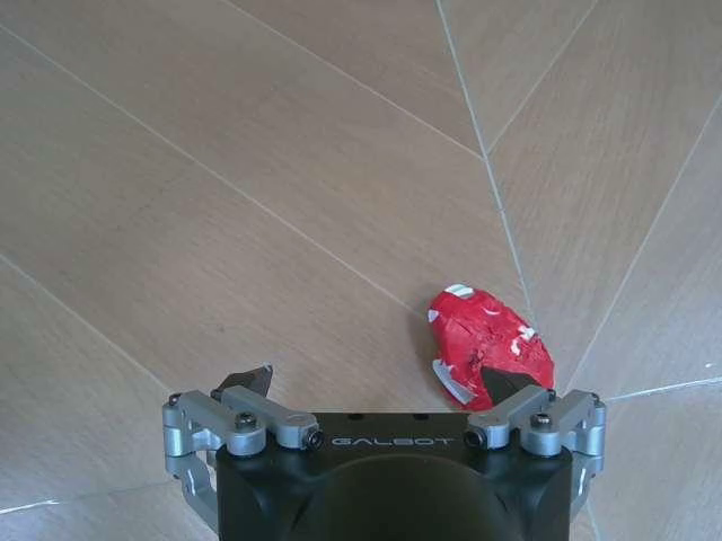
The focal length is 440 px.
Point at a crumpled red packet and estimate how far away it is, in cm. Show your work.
Pixel: (489, 342)
Edge pixels: (436, 358), (531, 327)
Apparent size = √((531 - 436)² + (358 - 327)²) = 100 px
True size ≈ 6.5 cm
Distance from the camera = focal length · true size / apparent size = 440 · 6.5 / 100 = 28.6 cm
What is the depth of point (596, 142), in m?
0.376
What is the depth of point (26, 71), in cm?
36.2
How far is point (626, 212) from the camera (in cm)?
35.6
